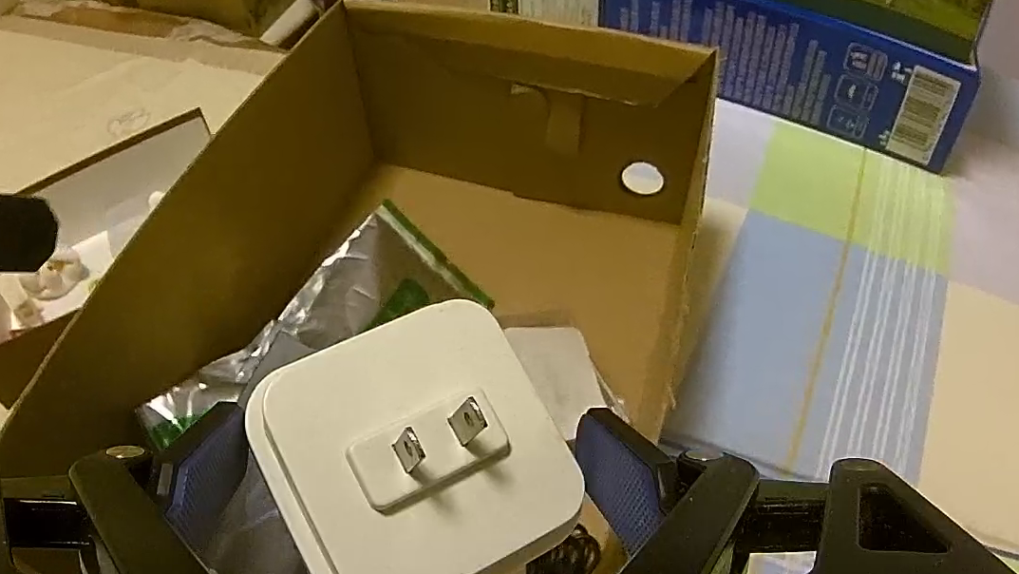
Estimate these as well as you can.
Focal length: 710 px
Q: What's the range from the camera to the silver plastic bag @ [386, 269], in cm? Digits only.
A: 35
